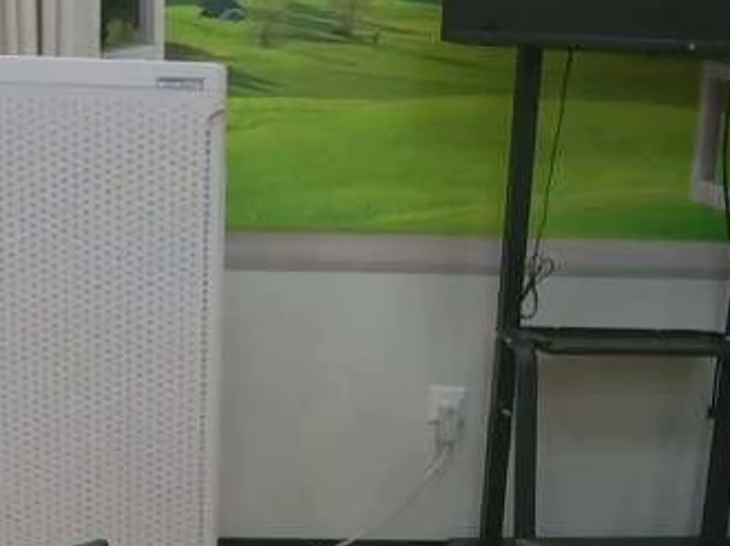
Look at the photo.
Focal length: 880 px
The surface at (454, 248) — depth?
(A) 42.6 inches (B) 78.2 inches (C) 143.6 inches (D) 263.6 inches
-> (B) 78.2 inches
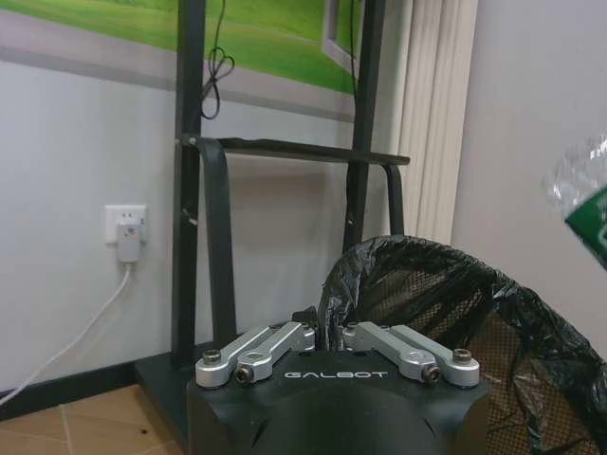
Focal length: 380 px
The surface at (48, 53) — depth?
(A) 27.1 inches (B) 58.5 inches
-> (A) 27.1 inches
